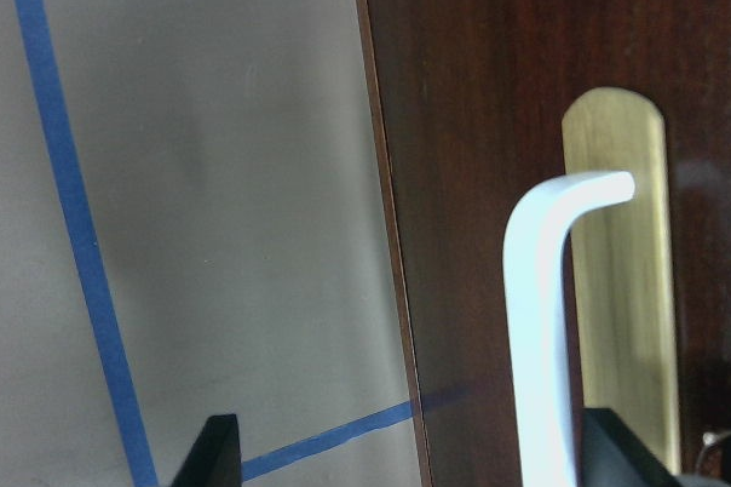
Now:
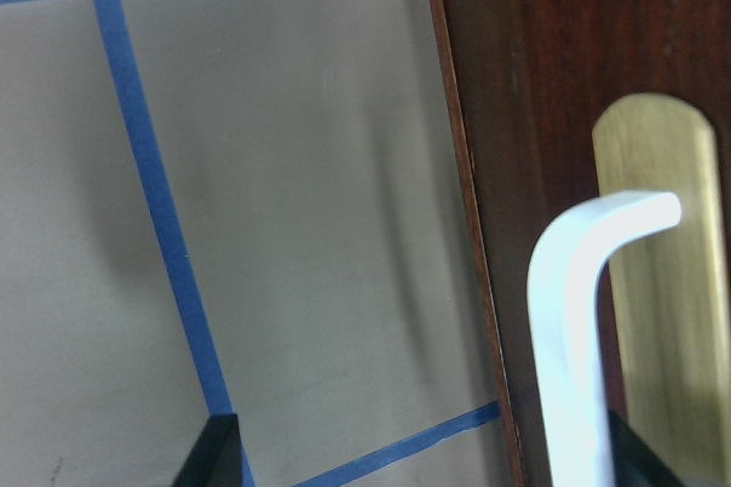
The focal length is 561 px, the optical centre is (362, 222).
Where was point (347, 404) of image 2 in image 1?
[257, 399]
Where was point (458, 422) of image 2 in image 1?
[369, 421]
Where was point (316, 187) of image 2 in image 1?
[234, 182]
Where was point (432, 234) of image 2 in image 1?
[350, 235]
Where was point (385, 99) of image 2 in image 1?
[308, 101]
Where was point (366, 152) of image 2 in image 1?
[286, 150]
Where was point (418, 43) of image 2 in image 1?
[343, 48]
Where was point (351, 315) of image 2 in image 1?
[265, 311]
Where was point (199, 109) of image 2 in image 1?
[116, 98]
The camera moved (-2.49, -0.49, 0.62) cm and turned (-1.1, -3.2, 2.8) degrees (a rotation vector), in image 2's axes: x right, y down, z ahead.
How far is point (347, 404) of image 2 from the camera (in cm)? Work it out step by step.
In image 1: (257, 399)
Lens distortion: small
Corrected for the turn = (257, 399) rotated by (1.1, 3.2, -2.8) degrees = (298, 390)
Disparity in x = 298 - 347 = -49 px
Pixels from centre = 298 - 362 = -64 px
Depth = (focal length · move right - pixels from centre · move ahead) / disparity = (561 · (-2.49) - (-64) · 0.62) / (-49) = (-1396.89 - (-39.68)) / (-49) = -1357.21 / (-49) = 27.7 cm
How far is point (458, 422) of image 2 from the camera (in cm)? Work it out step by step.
In image 1: (369, 421)
Lens distortion: small
Corrected for the turn = (369, 421) rotated by (1.1, 3.2, -2.8) degrees = (410, 408)
Disparity in x = 410 - 458 = -48 px
Pixels from centre = 410 - 362 = 48 px
Depth = (focal length · move right - pixels from centre · move ahead) / disparity = (561 · (-2.49) - 48 · 0.62) / (-48) = (-1396.89 - 29.76) / (-48) = -1426.65 / (-48) = 29.7 cm
